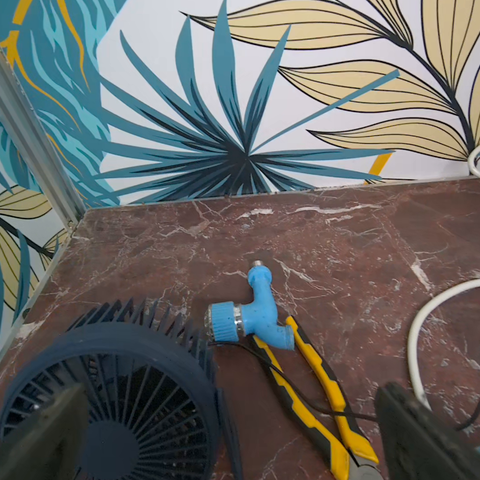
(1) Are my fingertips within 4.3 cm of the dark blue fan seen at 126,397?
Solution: No
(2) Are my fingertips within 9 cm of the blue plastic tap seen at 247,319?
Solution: No
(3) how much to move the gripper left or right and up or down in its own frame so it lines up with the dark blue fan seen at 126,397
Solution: Left by 5.9 cm and down by 7.2 cm
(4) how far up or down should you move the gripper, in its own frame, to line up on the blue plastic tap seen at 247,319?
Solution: Down by 12.1 cm
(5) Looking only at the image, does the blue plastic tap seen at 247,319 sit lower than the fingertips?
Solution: No
